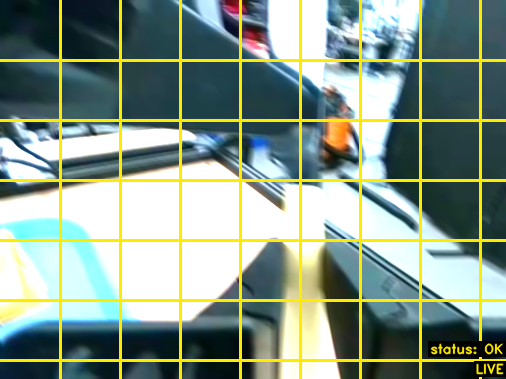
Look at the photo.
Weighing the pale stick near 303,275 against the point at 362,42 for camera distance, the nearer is the pale stick near 303,275.
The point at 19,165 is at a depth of 0.52m.
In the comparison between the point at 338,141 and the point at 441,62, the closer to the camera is the point at 441,62.
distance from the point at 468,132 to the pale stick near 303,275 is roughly 2.21m
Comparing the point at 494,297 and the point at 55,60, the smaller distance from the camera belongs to the point at 55,60.
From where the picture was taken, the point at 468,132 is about 1.89m away.
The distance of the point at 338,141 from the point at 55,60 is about 2.70m.
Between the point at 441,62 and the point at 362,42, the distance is 4.56m.
